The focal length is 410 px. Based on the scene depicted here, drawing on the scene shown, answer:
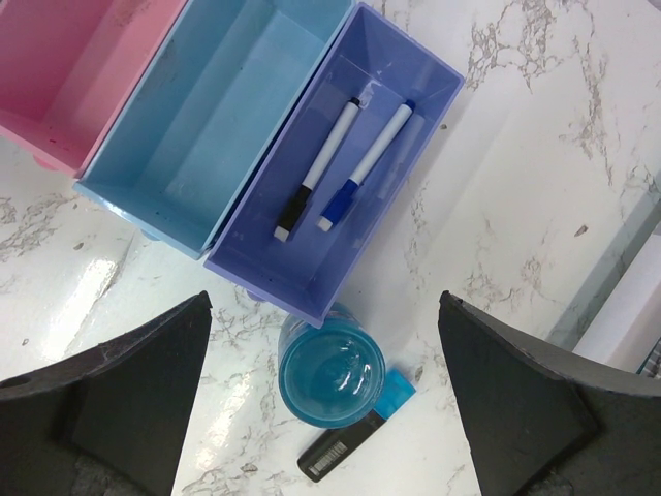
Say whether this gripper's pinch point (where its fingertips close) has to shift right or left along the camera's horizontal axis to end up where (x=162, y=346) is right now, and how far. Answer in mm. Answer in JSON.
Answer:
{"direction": "left", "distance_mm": 42}

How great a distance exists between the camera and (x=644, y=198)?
32.7 cm

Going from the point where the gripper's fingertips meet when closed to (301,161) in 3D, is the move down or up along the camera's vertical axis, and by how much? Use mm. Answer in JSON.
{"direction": "up", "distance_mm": 83}

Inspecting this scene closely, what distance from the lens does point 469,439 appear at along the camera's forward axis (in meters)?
0.12

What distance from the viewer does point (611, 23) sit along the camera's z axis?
0.31 m

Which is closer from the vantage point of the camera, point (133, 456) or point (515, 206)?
point (133, 456)

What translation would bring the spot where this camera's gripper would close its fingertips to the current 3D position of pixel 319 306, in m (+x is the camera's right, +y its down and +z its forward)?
(-0.004, 0.014, 0.097)

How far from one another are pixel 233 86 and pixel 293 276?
0.14 metres

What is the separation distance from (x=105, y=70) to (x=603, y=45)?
370 mm

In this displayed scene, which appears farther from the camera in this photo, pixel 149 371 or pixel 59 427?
pixel 149 371

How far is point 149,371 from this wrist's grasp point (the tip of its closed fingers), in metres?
0.07

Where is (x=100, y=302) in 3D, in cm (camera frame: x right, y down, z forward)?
(-16.3, 3.8, 28.7)

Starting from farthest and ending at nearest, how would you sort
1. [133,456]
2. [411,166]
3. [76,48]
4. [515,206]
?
1. [515,206]
2. [76,48]
3. [411,166]
4. [133,456]

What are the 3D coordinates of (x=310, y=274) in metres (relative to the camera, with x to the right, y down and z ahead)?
(-0.013, 0.019, 0.298)

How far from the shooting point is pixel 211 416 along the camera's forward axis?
304mm

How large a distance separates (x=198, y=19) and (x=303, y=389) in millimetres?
219

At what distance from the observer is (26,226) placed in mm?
277

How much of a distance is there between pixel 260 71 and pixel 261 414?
0.25m

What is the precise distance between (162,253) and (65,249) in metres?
0.07

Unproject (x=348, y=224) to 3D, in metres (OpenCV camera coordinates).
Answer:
(0.014, -0.017, 0.290)

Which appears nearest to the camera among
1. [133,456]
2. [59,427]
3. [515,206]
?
[59,427]

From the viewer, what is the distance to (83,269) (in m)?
0.28

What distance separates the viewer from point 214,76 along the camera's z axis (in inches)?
11.03

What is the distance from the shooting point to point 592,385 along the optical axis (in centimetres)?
6.7

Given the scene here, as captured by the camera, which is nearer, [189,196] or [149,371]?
[149,371]

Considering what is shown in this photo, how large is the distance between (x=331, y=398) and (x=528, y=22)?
12.09 inches

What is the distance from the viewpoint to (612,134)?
1.047 ft
